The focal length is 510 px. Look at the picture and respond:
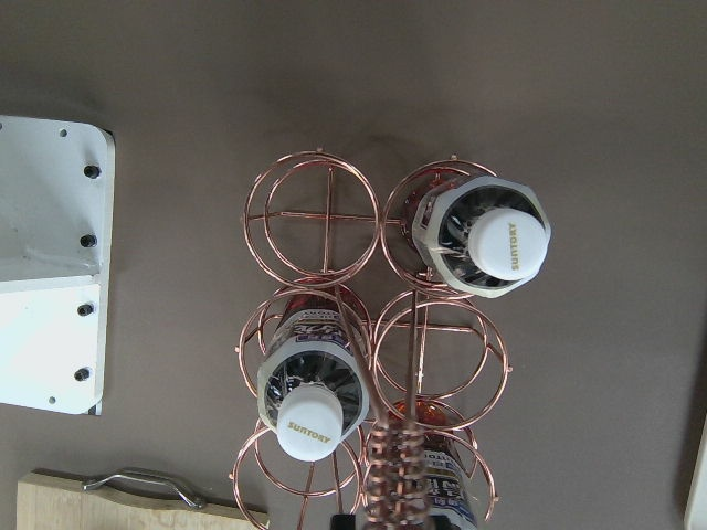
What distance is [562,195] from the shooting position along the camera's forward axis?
0.419 meters

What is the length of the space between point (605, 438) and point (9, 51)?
2.017ft

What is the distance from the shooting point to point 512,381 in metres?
0.441

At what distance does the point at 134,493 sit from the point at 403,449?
429 mm

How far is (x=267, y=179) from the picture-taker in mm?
437

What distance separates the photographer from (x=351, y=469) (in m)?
0.465

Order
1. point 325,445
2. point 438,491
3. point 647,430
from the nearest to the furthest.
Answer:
point 325,445 < point 438,491 < point 647,430

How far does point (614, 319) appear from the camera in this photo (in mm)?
427

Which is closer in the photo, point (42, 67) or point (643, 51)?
point (643, 51)

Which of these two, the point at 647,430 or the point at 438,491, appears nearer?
the point at 438,491

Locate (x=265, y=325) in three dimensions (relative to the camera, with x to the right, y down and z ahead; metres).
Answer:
(-0.078, 0.050, 0.451)

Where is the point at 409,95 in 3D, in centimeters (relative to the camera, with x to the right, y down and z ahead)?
(4.5, -14.1, 41.9)

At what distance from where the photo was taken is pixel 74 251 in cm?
44.1

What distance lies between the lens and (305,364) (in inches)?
10.27

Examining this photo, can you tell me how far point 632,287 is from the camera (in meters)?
0.423

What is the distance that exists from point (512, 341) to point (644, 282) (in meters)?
0.117

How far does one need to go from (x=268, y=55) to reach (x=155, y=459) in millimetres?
376

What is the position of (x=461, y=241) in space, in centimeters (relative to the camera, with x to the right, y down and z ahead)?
(5.1, -1.3, 24.4)

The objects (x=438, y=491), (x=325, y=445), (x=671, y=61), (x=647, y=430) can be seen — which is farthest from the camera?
(x=647, y=430)

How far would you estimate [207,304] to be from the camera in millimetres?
455

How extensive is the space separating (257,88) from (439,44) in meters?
0.152

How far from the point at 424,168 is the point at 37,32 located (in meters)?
0.352

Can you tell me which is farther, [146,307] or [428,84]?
[146,307]
